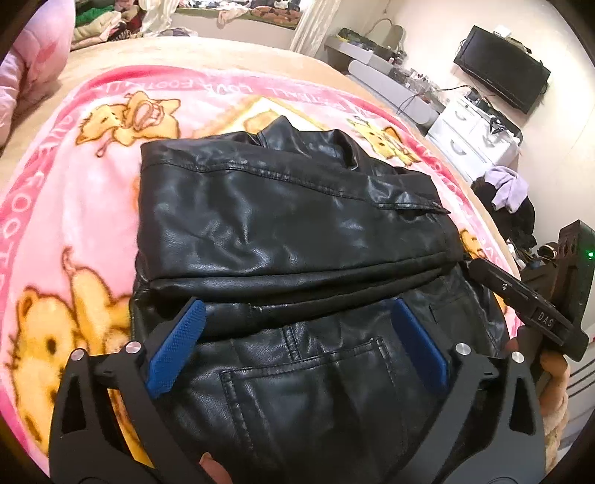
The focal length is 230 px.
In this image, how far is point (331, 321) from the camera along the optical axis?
18.3 cm

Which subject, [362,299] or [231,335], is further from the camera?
[362,299]

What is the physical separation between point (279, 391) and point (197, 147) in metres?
0.225

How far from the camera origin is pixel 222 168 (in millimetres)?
197

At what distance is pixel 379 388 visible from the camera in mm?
146

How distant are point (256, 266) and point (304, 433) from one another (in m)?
0.122

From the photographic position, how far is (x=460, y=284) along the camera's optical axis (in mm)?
283

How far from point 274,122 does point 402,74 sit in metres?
2.208

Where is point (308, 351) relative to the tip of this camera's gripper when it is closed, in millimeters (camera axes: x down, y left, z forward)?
(51, -9, 26)

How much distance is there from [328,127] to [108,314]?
0.487 m

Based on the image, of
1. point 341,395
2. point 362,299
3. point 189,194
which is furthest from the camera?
point 362,299

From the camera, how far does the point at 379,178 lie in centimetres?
30.8

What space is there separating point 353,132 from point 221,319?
0.483 meters

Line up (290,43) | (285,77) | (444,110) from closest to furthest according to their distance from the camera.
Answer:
1. (285,77)
2. (444,110)
3. (290,43)

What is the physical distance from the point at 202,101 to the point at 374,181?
1.152ft

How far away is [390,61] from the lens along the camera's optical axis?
1.710 meters

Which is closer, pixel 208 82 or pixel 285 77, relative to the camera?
pixel 208 82

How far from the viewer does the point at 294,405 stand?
0.403 feet

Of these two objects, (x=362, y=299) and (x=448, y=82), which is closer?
(x=362, y=299)

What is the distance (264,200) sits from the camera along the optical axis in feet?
0.641

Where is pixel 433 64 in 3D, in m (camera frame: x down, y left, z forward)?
(-1.612, -1.279, 1.396)

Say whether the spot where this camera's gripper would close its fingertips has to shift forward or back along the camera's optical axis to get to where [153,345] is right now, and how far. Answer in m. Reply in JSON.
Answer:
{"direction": "back", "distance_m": 0.063}

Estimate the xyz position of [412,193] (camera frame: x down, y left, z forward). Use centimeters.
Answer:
(-6.6, -17.3, 30.6)

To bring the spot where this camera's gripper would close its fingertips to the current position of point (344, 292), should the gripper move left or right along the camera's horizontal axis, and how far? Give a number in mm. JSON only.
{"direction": "right", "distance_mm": 41}

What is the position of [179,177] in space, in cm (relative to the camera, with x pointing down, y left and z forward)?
(-5.2, 10.1, 17.6)

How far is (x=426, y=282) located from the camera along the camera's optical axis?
0.255 m

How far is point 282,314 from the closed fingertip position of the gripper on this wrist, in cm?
4.1
